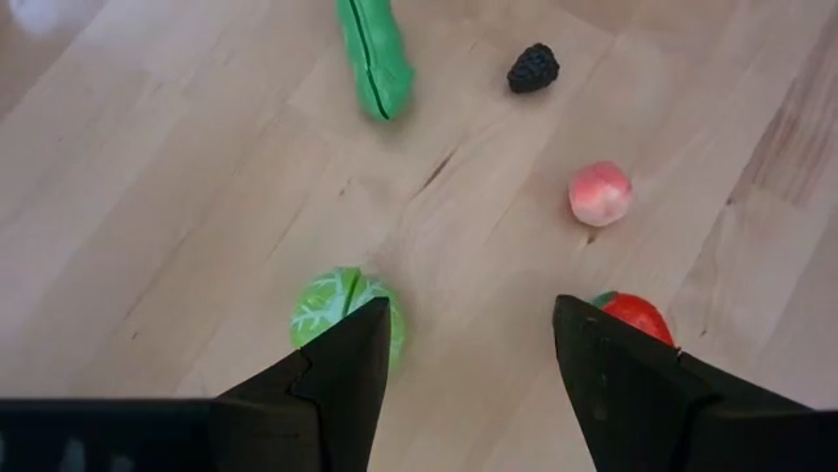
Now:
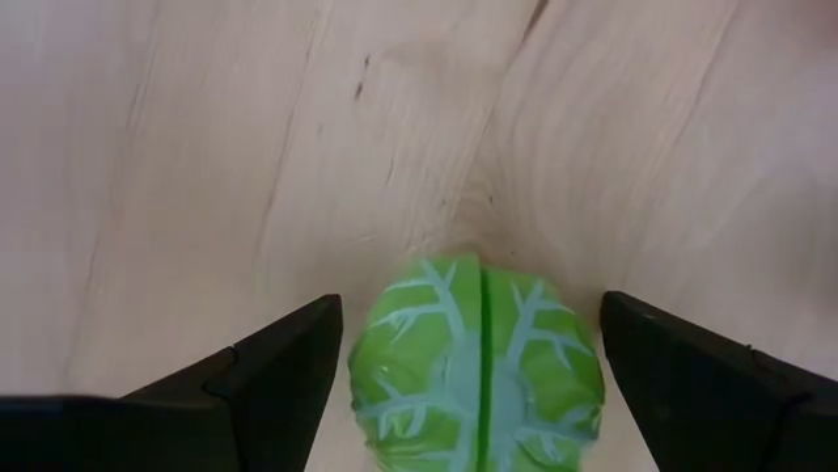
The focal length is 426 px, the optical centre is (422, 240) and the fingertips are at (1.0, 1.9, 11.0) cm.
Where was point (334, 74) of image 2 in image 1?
[330, 184]
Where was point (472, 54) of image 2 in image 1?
[398, 189]
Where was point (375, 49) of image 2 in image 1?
[356, 177]
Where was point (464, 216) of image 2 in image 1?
[375, 262]
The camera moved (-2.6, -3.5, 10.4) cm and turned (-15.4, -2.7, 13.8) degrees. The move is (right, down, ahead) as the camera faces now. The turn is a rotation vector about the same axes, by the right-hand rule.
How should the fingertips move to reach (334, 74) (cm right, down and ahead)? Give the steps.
In image 1: (330, 184)
Lens distortion: small, but the parallax is too slight for a reliable depth
Depth by eye ~ 9.8 cm
Right of the camera = (x - centre x) * depth / focal length = (334 - 422) * 9.8 / 426 = -2.0 cm
Down from the camera = (y - centre y) * depth / focal length = (74 - 240) * 9.8 / 426 = -3.8 cm
From the fingertips = (right, down, depth) - fingertips = (-2.0, -3.8, 9.8) - (1.0, 1.9, 11.0) = (-3.0, -5.7, -1.2) cm
Between the fingers? no
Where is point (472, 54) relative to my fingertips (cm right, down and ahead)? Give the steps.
In image 1: (398, 189)
Lens distortion: small
Without the rotation = (398, 189) rotated by (15.4, 2.7, -13.8) degrees = (390, 73)
Parallax in x = 390 - 472 = -82 px
Pixels from centre = 390 - 422 = -32 px
Depth = (focal length * move right - pixels from centre * move ahead) / parallax = (426 * (-2.6) - (-32) * 10.4) / (-82) = (-1107.6 - (-332.8)) / (-82) = -774.8 / (-82) = 9.4 cm
Right of the camera = (x - centre x) * depth / focal length = (472 - 422) * 9.4 / 426 = 1.1 cm
Down from the camera = (y - centre y) * depth / focal length = (54 - 240) * 9.4 / 426 = -4.1 cm
From the fingertips = (right, down, depth) - fingertips = (1.1, -4.1, 9.4) - (1.0, 1.9, 11.0) = (0.1, -6.0, -1.6) cm
Between the fingers? no
